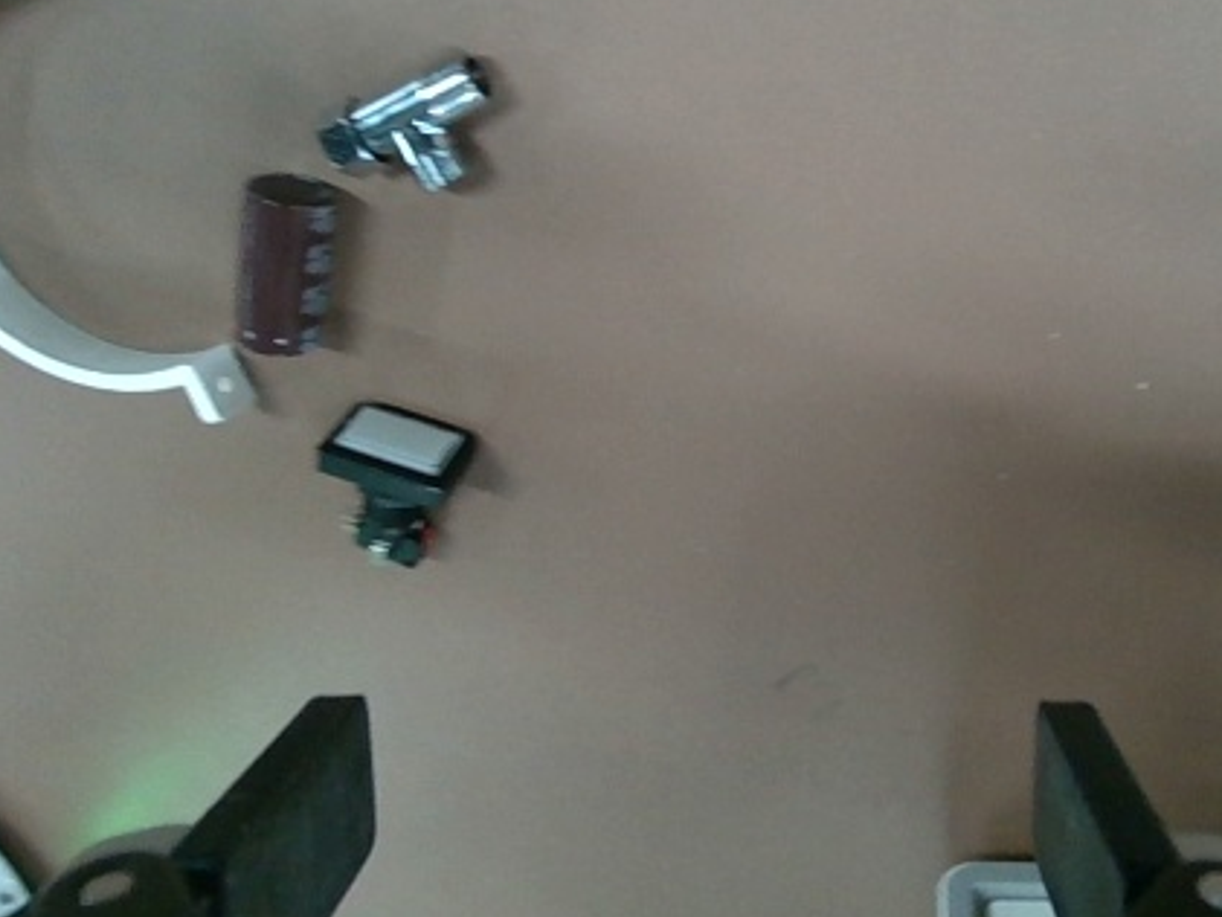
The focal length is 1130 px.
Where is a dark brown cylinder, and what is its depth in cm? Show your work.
Pixel: (288, 259)
Opposite edges: (279, 354), (295, 175)
Apparent span = √((295 − 279)² + (354 − 175)²) = 180 px
Actual span ≈ 6.5 cm
Depth = focal length × actual span / apparent span = 1130 × 6.5 / 180 = 40.8 cm
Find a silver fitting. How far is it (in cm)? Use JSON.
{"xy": [413, 126], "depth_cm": 37.5}
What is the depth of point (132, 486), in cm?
47.4
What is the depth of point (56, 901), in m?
0.101
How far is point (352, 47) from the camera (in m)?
0.388
